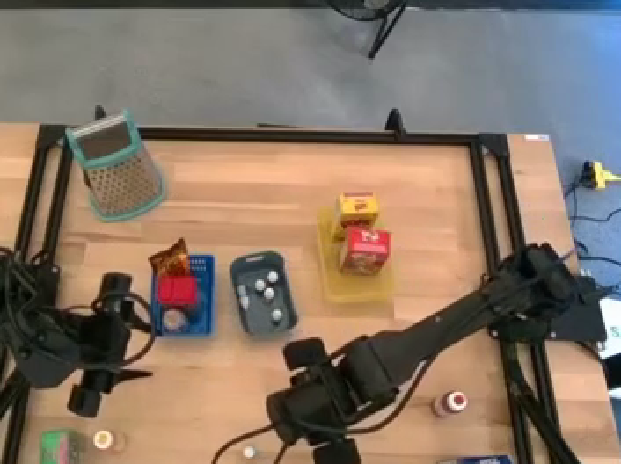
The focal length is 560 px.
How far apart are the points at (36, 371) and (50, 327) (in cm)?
4.7
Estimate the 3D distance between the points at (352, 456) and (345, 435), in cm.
3.2
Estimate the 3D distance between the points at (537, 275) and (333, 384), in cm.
28.1
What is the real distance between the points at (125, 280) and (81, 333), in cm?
8.6
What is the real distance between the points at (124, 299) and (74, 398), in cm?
13.5
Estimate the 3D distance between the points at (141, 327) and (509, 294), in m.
0.460
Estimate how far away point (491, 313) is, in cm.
63.0
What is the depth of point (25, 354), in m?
0.574
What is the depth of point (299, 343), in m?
0.817
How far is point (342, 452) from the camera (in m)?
0.754
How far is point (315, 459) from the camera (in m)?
0.758
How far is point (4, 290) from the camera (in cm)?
62.2
